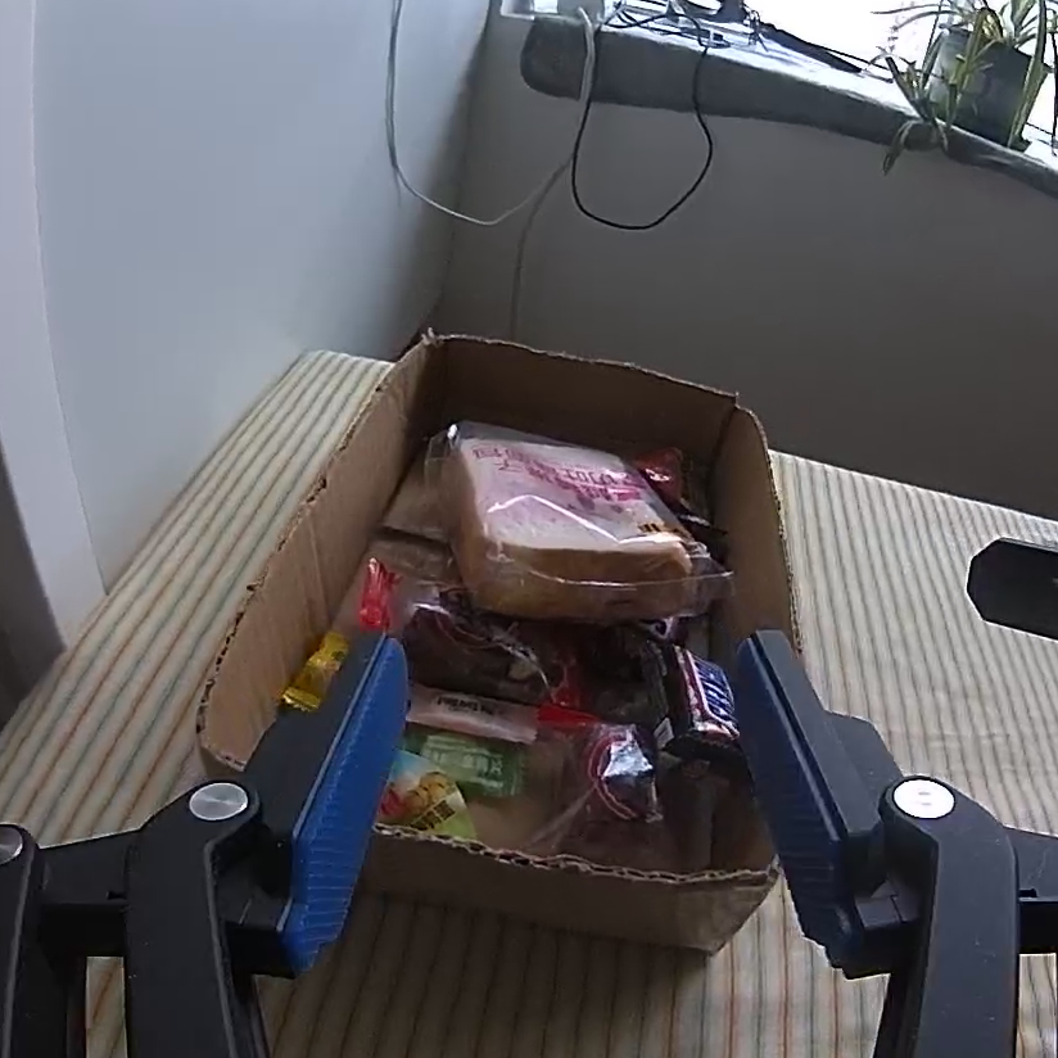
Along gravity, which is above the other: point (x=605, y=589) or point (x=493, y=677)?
point (x=605, y=589)
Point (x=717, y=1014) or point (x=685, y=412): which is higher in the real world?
point (x=685, y=412)
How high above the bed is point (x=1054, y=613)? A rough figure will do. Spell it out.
fifteen centimetres
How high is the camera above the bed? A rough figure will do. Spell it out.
twenty-four centimetres
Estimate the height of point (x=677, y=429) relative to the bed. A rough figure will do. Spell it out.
four centimetres
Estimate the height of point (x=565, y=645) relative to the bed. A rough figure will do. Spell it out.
two centimetres
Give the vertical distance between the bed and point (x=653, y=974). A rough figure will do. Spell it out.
zero centimetres
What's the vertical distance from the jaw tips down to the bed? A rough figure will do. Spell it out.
fourteen centimetres
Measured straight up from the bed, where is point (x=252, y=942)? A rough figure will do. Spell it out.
sixteen centimetres
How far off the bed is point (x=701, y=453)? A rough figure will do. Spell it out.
three centimetres
